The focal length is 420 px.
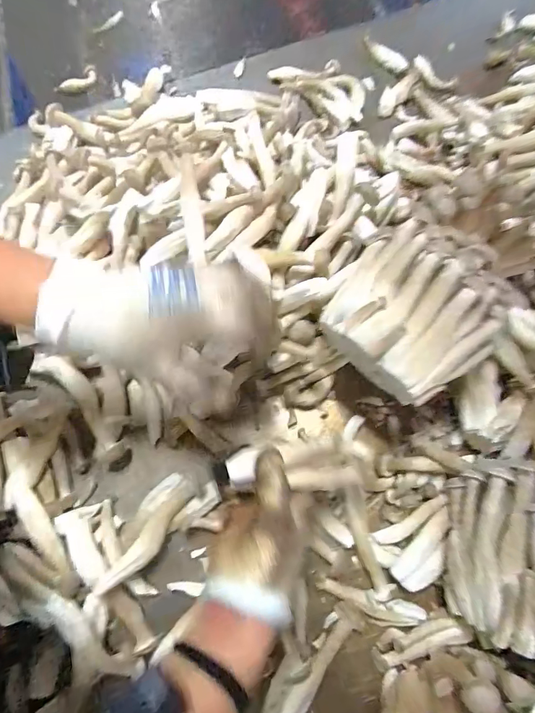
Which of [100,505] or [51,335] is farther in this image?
[100,505]

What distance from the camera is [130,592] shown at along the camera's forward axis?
0.39 metres

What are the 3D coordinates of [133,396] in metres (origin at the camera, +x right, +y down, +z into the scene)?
(-0.147, 0.044, 0.460)

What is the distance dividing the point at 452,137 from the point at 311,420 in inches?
15.65

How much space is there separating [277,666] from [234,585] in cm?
14.0

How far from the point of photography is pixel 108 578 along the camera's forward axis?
370mm

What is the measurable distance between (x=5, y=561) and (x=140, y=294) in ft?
1.00

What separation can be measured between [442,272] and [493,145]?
11.37 inches

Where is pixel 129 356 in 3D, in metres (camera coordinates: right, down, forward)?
(-0.092, 0.000, 0.278)

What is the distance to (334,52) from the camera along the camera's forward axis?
2.010ft

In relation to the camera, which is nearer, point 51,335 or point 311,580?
point 51,335

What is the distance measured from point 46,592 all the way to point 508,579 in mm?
385

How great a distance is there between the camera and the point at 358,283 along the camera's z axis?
36.1 centimetres

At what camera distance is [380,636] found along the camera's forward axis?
15.08 inches

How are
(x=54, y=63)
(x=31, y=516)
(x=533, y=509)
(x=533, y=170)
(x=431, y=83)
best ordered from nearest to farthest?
(x=533, y=509), (x=31, y=516), (x=533, y=170), (x=431, y=83), (x=54, y=63)

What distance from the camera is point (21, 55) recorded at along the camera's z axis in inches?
43.14

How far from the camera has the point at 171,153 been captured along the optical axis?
1.521ft

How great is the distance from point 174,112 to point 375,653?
2.044 feet

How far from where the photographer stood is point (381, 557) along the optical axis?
1.299 ft

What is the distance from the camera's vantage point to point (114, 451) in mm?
445

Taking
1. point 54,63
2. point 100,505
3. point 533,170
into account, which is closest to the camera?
point 100,505

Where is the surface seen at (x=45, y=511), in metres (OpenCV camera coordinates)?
(-0.209, 0.146, 0.395)

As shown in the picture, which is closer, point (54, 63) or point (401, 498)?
point (401, 498)
